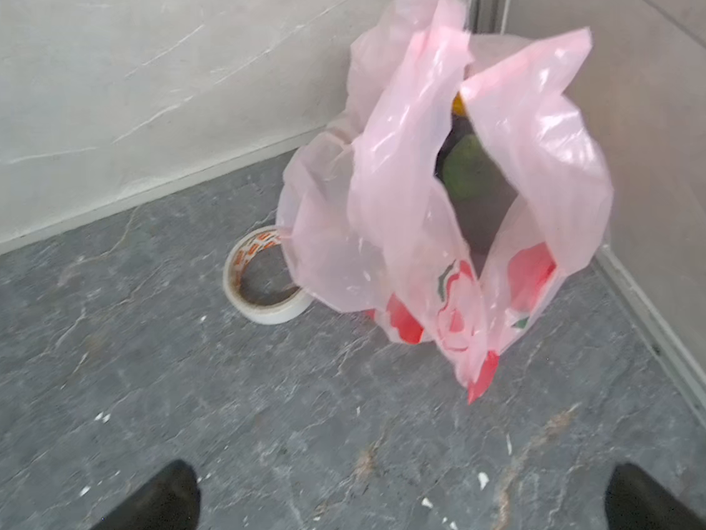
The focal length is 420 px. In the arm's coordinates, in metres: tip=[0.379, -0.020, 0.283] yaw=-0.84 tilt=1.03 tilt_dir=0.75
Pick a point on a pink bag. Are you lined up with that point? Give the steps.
Pink bag: pixel (414, 204)
Where the gripper would land, going straight down: (416, 510)
Gap right in the picture: about 0.005 m
Gap up in the picture: about 0.116 m
Picture right, in the arm's axes = (cos(yaw), sin(yaw)) = (cos(-0.84), sin(-0.84)) = (0.667, -0.745)
Picture up, in the arm's axes = (-sin(yaw), cos(yaw)) = (0.745, 0.667)
Move = gap right * picture right + gap up * picture up = 0.005 * (0.667, -0.745) + 0.116 * (0.745, 0.667) = (0.090, 0.074) m
Target = tip + move = (0.379, -0.020) + (0.090, 0.074) = (0.469, 0.054) m
Distance to move = sqrt(0.090^2 + 0.074^2) = 0.117 m
Lined up (within 0.02 m)? 0.117 >= 0.02, so no
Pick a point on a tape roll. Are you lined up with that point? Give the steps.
Tape roll: pixel (263, 282)
Where the gripper would land, going straight down: (416, 510)
Gap right in the picture: about -0.151 m
Gap up in the picture: about 0.189 m
Picture right, in the arm's axes = (cos(yaw), sin(yaw)) = (cos(-0.84), sin(-0.84)) = (0.667, -0.745)
Picture up, in the arm's axes = (-sin(yaw), cos(yaw)) = (0.745, 0.667)
Move = gap right * picture right + gap up * picture up = -0.151 * (0.667, -0.745) + 0.189 * (0.745, 0.667) = (0.040, 0.239) m
Target = tip + move = (0.379, -0.020) + (0.040, 0.239) = (0.419, 0.219) m
Distance to move = sqrt(0.040^2 + 0.239^2) = 0.242 m
Lined up (within 0.02 m)? 0.242 >= 0.02, so no
